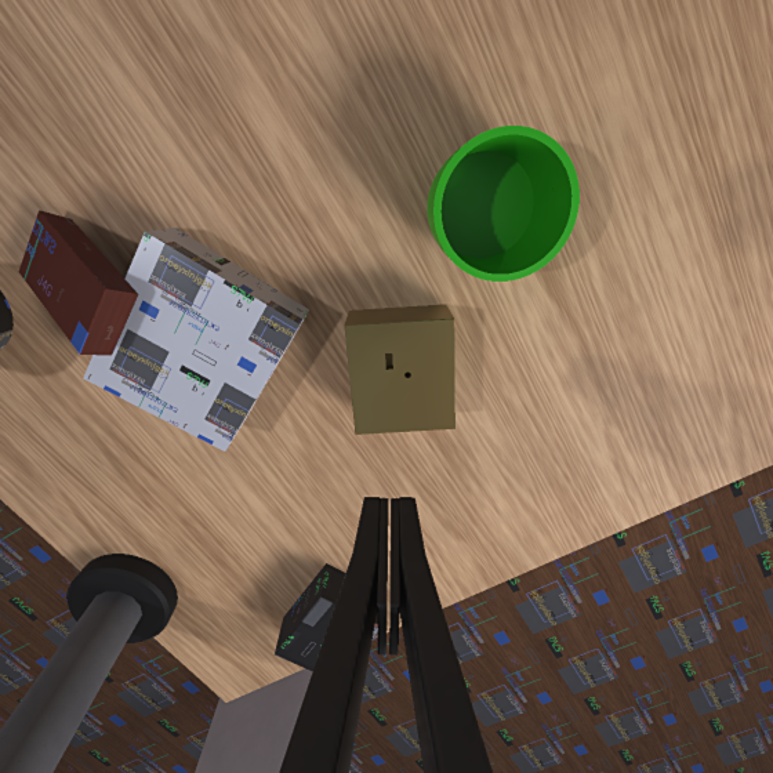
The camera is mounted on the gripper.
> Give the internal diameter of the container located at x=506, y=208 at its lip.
Around 7 cm.
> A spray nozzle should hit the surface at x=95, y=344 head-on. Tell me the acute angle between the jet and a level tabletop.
Around 35°.
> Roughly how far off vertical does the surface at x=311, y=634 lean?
Around 90°.
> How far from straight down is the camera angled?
Around 22°.
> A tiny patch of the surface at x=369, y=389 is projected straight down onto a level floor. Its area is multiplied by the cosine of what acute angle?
Around 0°.
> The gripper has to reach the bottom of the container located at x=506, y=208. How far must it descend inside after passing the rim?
Around 6 cm.
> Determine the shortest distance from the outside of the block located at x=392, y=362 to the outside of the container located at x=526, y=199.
Around 3 cm.
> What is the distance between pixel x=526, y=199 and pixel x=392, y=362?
Around 13 cm.
